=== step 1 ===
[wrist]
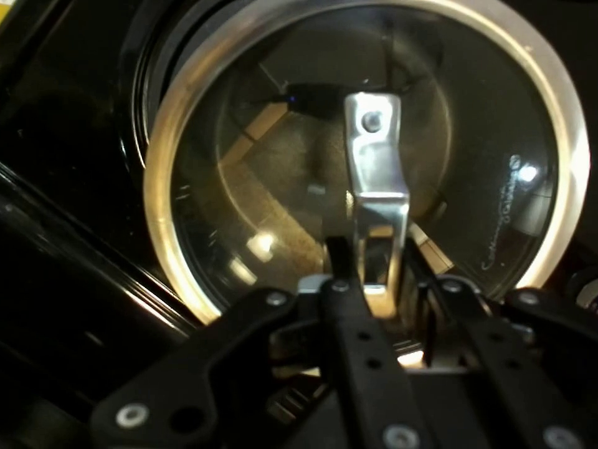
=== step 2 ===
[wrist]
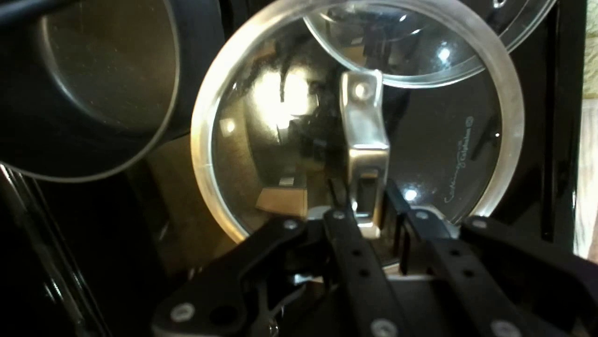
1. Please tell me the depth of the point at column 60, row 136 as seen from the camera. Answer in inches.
10.9
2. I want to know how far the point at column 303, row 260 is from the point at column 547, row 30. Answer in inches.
11.7
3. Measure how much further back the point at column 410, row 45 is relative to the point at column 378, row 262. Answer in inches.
2.8
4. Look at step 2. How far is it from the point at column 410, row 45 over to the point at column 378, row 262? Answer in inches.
4.5
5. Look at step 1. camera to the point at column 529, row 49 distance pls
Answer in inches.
6.5
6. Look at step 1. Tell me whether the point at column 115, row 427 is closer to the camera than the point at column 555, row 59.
Yes
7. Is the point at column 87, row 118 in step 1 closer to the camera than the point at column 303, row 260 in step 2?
No
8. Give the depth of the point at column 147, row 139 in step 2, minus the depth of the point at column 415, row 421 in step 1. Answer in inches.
9.5
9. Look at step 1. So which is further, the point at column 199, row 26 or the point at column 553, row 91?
point at column 199, row 26
